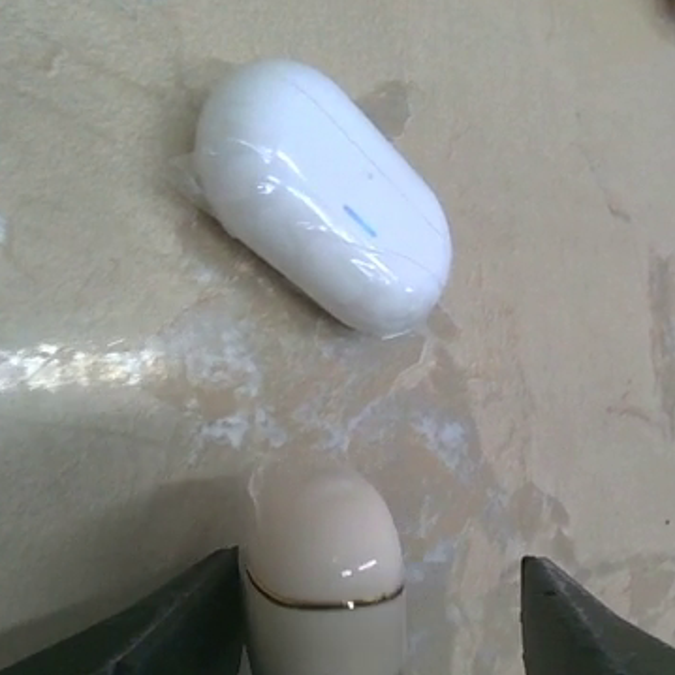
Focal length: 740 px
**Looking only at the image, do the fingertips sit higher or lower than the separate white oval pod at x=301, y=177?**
lower

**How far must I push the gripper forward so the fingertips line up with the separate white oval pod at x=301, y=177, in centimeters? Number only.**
5

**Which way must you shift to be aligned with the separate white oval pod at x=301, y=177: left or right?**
left

